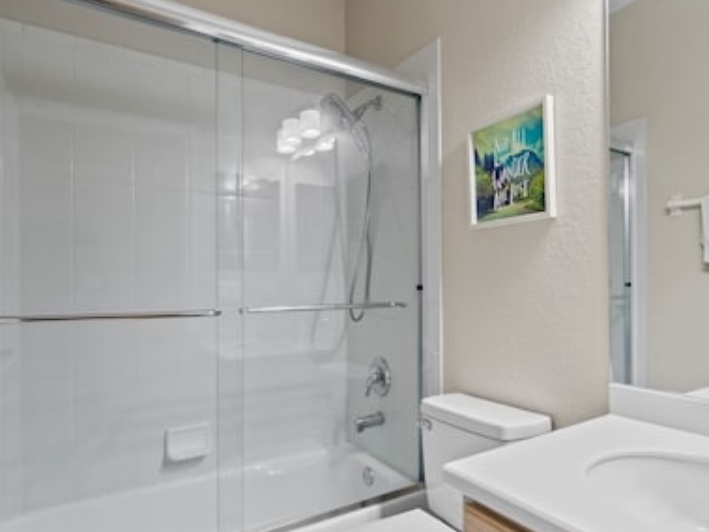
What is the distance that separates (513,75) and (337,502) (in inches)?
60.5

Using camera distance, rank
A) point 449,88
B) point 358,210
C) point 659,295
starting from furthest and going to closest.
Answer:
point 358,210 > point 449,88 > point 659,295

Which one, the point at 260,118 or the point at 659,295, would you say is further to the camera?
the point at 260,118

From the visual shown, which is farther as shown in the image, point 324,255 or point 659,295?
point 324,255

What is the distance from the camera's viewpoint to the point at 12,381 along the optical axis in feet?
6.11

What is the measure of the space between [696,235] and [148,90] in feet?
6.34

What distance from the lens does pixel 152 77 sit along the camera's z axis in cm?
204

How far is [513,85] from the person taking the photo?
1.46m

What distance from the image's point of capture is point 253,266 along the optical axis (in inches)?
81.8

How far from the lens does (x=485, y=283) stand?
1.58 m

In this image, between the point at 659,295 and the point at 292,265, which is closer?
the point at 659,295

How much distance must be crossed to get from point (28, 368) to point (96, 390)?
0.73 feet

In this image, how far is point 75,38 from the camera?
1869mm

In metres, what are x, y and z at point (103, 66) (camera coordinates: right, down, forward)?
(-0.87, -0.71, 1.98)

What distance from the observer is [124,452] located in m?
2.01

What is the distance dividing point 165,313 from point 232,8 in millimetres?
1330

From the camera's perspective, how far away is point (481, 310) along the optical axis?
1.60m

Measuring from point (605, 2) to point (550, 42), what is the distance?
179 millimetres

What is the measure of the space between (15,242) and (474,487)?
176 centimetres

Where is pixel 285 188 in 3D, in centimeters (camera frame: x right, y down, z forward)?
(-26, -31, 213)

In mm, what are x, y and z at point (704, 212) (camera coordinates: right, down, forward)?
(749, -115, 987)

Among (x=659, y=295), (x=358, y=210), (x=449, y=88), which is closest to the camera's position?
(x=659, y=295)

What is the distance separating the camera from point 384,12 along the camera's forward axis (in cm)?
218
